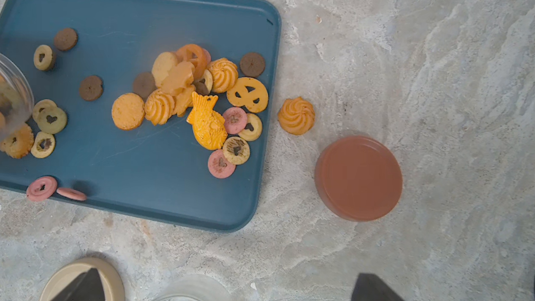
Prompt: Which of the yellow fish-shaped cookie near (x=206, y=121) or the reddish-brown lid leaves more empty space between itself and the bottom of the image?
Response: The yellow fish-shaped cookie.

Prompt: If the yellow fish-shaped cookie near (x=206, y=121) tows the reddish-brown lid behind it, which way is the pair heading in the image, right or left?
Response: Left.

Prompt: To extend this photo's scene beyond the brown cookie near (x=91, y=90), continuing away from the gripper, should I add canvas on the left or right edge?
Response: Left.

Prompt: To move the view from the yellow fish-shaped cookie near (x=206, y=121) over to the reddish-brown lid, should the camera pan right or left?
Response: Right.

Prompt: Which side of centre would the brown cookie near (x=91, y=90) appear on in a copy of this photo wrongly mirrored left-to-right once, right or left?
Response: Right.

